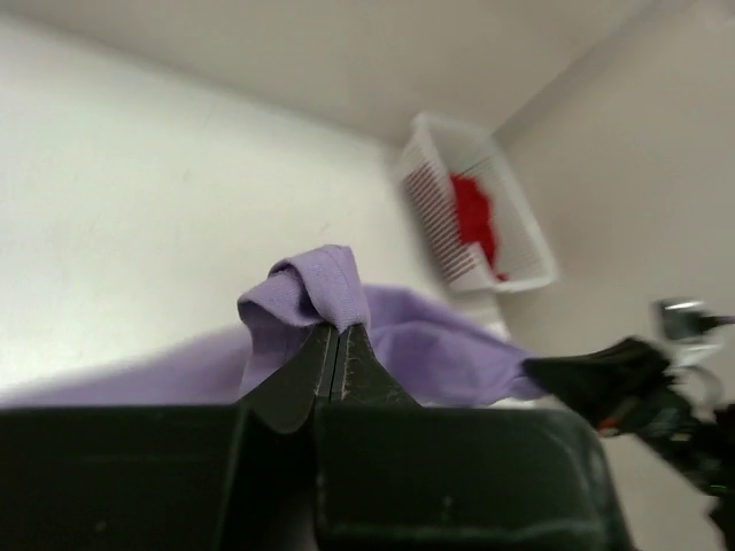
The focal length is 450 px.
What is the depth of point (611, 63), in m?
0.802
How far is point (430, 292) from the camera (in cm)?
76.5
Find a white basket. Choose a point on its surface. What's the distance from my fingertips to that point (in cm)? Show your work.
Where the fingertips would meet: at (342, 330), depth ≈ 14.9 cm
White basket: at (461, 144), depth ≈ 91.6 cm
Forward = object depth - fingertip depth = 91.6 - 14.9 = 76.7 cm
Right of the fingertips ≈ 21.4 cm
Down from the fingertips ≈ -29.3 cm
Total distance = √(forward² + right² + down²) = √(76.7² + 21.4² + (-29.3)²) = 84.8 cm
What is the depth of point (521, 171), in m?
0.928
